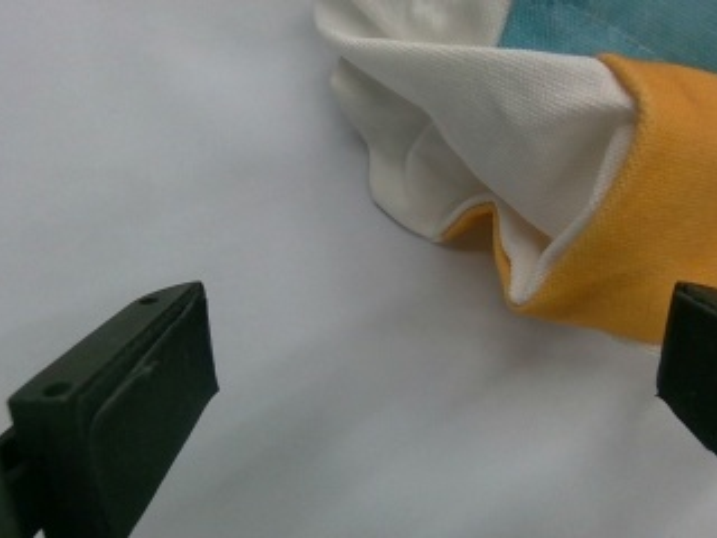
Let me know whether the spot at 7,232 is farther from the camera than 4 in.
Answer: Yes.
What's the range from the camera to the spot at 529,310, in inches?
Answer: 4.5 in.
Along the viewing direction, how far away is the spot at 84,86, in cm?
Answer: 18.0 cm.
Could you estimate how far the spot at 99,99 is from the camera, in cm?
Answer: 17.8 cm.
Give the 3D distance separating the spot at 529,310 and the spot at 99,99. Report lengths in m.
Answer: 0.164 m.
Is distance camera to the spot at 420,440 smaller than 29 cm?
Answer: Yes.
